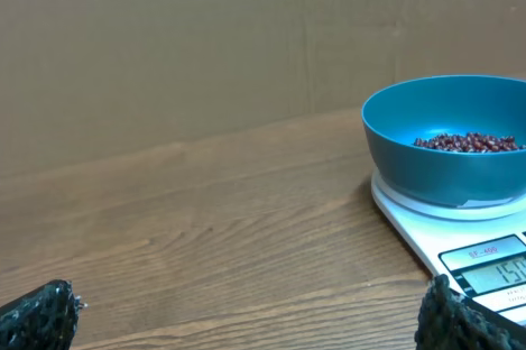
the white scale near (519, 251) vs the bright blue bowl near (497, 106) nearest fingers: The white scale.
